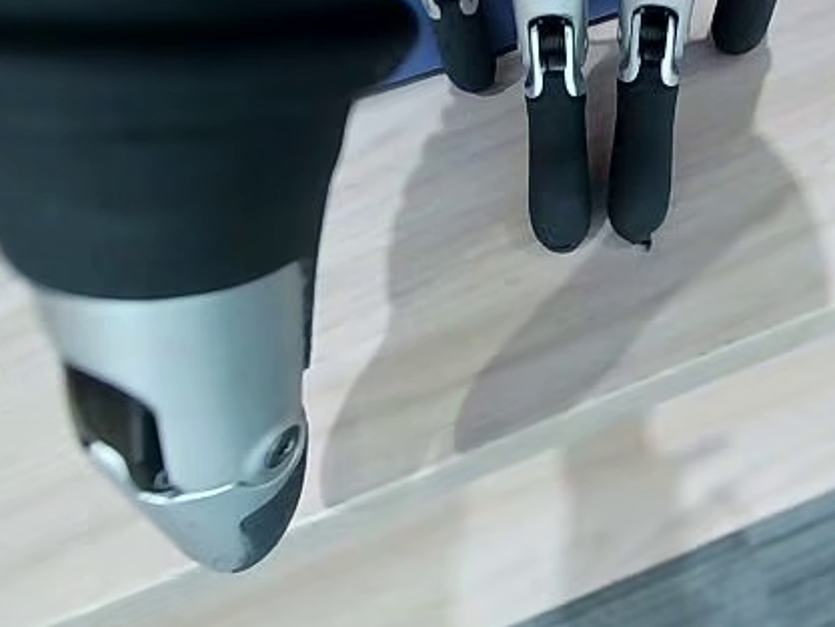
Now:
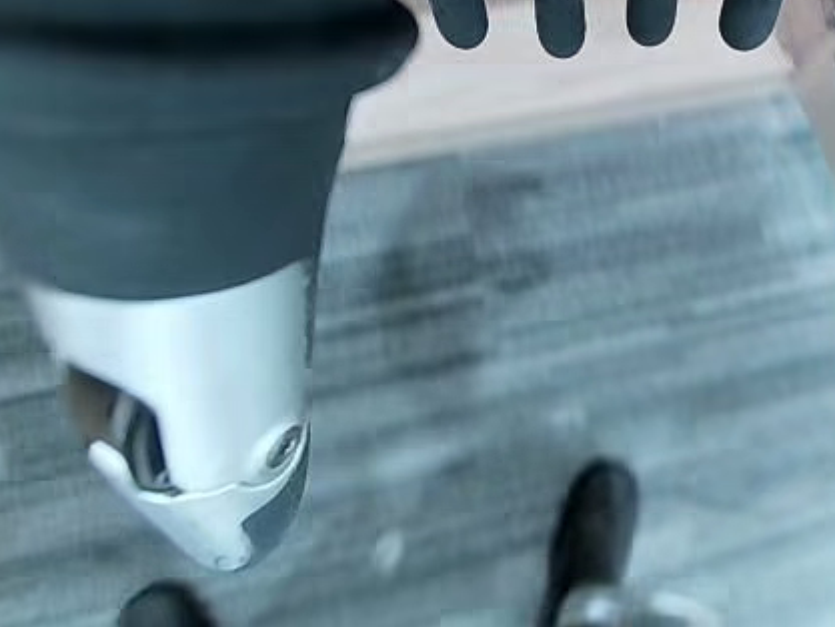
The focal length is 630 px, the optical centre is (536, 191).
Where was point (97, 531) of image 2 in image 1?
out of view
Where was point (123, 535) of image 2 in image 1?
out of view
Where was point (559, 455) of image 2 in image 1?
out of view
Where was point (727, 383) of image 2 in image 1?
out of view
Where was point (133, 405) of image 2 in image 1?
on the gripper
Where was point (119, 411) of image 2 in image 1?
on the gripper
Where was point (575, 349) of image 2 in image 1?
out of view
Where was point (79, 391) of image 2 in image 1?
on the gripper
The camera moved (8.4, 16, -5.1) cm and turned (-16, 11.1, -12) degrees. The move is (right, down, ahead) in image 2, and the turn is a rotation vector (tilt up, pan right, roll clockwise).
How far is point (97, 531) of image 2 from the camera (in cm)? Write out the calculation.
Same point in image 1: out of view, so can't triangulate
Depth by eye ≈ 52.3 cm
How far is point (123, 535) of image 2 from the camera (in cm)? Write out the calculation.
Same point in image 1: out of view, so can't triangulate
Depth by eye ≈ 52.4 cm
